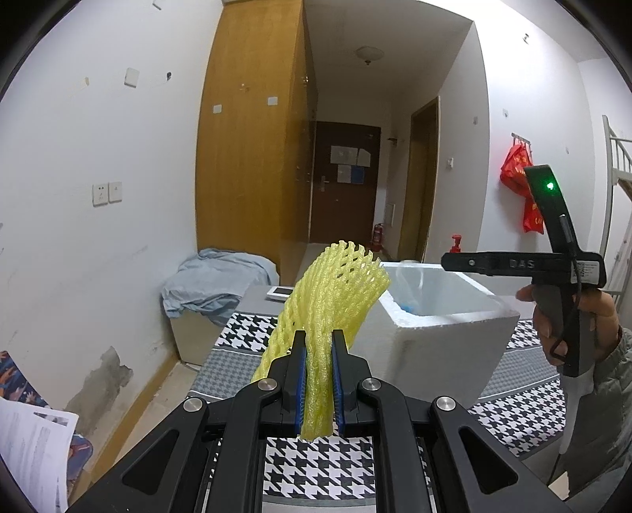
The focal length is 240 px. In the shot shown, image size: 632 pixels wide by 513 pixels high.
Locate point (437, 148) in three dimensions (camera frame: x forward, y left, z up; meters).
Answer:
(1.845, -1.108, 1.178)

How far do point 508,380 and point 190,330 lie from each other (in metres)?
1.310

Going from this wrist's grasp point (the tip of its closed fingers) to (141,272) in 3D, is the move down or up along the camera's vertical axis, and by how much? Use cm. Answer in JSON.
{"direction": "up", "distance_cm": 4.6}

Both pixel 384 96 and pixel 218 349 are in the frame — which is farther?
pixel 384 96

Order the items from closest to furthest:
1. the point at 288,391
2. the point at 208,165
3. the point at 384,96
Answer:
the point at 288,391, the point at 208,165, the point at 384,96

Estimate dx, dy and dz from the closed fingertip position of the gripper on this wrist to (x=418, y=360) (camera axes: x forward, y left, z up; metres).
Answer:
(0.077, -0.095, -0.047)

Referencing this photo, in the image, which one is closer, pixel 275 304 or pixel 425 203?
pixel 275 304

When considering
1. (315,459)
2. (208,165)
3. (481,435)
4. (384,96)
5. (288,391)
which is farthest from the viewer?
(384,96)

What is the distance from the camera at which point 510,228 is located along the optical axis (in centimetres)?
126.1

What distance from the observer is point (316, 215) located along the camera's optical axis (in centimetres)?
394.3

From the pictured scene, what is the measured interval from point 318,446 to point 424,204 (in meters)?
2.693

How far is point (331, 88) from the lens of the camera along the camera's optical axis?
2975 millimetres

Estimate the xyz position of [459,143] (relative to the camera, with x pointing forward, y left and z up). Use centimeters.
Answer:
(145.7, -110.2, 102.0)

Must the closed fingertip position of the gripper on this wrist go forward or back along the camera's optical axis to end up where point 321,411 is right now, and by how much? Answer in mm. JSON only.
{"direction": "back", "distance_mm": 37}

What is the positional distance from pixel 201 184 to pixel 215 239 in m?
0.384

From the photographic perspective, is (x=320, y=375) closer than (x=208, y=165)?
Yes

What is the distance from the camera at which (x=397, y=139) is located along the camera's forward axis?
3.007m

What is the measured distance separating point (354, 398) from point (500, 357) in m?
0.277

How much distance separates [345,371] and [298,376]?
17mm

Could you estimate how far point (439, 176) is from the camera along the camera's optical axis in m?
1.877

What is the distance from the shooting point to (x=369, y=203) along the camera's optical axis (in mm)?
3826

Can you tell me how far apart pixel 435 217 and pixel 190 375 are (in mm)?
2259

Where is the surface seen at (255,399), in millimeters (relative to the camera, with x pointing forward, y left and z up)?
(69, 20, -40)

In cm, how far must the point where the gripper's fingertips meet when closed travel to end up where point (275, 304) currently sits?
43.0

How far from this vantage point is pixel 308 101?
2.149 metres

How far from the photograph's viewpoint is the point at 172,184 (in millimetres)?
1108

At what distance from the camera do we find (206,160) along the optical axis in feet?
4.294
